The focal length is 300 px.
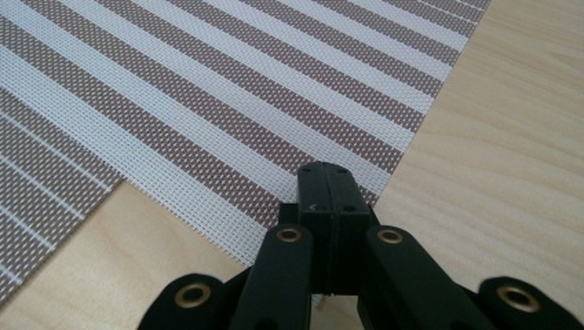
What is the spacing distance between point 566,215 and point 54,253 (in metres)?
0.192

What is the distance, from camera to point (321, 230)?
74 millimetres

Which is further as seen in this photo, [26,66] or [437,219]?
[26,66]

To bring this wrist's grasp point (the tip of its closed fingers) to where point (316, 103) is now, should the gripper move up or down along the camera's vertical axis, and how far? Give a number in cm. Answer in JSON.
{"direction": "up", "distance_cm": 3.6}

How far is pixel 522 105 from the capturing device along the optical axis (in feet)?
0.455

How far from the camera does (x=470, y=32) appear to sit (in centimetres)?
15.8

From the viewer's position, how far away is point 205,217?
112 mm

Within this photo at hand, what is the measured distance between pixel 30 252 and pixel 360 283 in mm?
112

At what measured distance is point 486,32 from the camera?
0.158m

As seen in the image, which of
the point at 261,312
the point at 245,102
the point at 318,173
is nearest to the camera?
the point at 261,312

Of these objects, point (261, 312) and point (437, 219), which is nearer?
point (261, 312)

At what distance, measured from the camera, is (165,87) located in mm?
136

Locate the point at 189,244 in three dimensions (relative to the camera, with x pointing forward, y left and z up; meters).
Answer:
(0.108, 0.037, -0.028)

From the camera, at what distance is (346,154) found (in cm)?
12.5

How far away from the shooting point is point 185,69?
14.0cm

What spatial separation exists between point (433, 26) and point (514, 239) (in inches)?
4.43

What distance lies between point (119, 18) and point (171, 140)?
8.1 cm

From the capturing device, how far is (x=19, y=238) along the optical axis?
0.105 m

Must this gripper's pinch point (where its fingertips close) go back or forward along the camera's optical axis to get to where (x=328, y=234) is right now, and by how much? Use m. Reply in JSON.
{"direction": "back", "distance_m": 0.038}

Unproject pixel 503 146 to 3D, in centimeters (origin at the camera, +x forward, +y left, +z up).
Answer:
(12.9, -9.2, 0.8)

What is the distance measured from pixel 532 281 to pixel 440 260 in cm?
3.3

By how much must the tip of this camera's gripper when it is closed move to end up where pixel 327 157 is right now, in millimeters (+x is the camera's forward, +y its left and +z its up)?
(12, -6, 12)

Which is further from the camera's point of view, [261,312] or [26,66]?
[26,66]

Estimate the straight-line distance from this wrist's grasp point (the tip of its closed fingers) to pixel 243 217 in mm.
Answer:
29

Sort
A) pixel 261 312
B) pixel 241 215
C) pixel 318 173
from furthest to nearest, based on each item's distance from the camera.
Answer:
1. pixel 241 215
2. pixel 318 173
3. pixel 261 312

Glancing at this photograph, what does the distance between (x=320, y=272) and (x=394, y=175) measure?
61 millimetres

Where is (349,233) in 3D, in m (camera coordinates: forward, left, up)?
(0.074, -0.014, -0.017)
